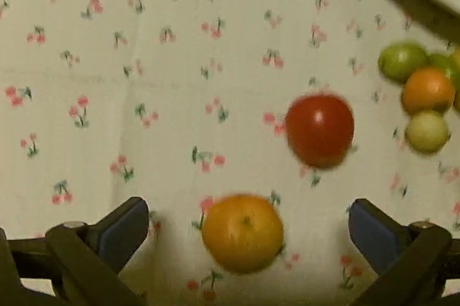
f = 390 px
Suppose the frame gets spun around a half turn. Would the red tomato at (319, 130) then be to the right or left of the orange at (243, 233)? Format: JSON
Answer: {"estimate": "left"}
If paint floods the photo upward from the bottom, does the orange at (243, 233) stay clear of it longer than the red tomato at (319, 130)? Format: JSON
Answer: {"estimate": "no"}
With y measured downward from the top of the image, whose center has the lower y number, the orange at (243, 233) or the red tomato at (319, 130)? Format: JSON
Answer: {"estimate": "the red tomato"}
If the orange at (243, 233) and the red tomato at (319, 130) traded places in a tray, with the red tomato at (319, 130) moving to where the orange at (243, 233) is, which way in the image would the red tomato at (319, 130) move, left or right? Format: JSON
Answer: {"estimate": "left"}
